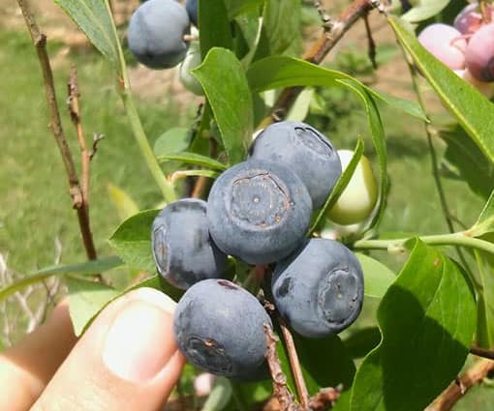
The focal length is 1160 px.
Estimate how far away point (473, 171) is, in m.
0.259
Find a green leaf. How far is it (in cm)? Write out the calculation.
Location: (313, 77)
Opposite edges: (251, 66), (423, 112)
Apparent size = sqrt((423 - 251)**2 + (112 - 66)**2) = 178 px
Real size ~ 3.2 cm
Distance from the camera = focal length * real size / apparent size = 1160 * 3.2 / 178 = 20.9 cm
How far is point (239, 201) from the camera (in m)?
0.187
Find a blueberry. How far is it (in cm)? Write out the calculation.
Location: (259, 211)
Opposite edges: (209, 226), (309, 196)
Apparent size = sqrt((309 - 209)**2 + (226 - 196)**2) = 104 px
Real size ~ 1.7 cm
Distance from the camera = focal length * real size / apparent size = 1160 * 1.7 / 104 = 19.0 cm
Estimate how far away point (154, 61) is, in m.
0.245
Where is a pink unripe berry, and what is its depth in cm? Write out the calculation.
Location: (445, 44)
Opposite edges: (426, 27), (464, 63)
Apparent size = sqrt((464 - 426)**2 + (63 - 27)**2) = 52 px
Real size ~ 1.2 cm
Distance from the camera = focal length * real size / apparent size = 1160 * 1.2 / 52 = 26.8 cm
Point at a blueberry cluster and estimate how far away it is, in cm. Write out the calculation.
Location: (259, 238)
Opposite edges: (212, 371), (307, 126)
Apparent size = sqrt((307 - 212)**2 + (371 - 126)**2) = 263 px
Real size ~ 4.3 cm
Distance from the camera = focal length * real size / apparent size = 1160 * 4.3 / 263 = 19.0 cm
